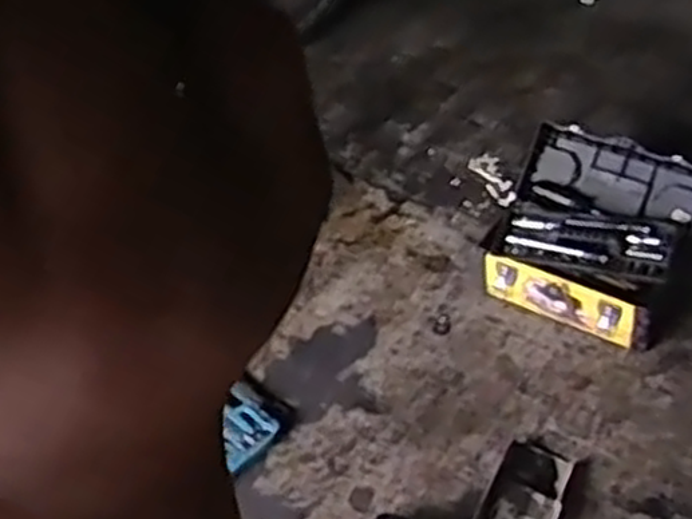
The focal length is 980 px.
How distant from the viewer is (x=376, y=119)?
233.7 cm

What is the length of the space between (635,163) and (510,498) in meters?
0.694

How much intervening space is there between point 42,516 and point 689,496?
1.537m

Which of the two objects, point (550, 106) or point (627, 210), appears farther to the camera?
point (550, 106)

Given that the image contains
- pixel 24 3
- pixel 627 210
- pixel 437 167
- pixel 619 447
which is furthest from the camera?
pixel 437 167

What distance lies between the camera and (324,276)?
6.544ft

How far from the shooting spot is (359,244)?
2.066 metres

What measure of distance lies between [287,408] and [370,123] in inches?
32.10

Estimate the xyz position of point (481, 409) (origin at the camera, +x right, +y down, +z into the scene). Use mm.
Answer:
(241, 268, 1750)

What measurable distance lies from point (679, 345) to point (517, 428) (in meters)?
0.328

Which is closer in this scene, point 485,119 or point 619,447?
point 619,447

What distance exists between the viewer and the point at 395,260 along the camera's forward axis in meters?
2.023

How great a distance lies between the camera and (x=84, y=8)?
0.145 m

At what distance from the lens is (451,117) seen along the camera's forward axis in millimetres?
2301

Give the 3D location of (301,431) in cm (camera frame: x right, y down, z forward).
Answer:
(-7.8, 30.5, 176.0)

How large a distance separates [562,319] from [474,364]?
0.601 ft

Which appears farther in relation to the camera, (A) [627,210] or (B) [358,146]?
(B) [358,146]

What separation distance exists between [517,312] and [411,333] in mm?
207

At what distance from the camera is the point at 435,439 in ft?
5.653

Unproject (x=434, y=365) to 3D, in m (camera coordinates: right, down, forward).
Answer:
(0.164, 0.197, 1.825)

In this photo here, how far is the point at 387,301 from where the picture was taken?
6.402ft

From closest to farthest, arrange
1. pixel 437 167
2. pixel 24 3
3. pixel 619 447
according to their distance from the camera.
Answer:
pixel 24 3
pixel 619 447
pixel 437 167

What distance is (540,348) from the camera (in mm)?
1819
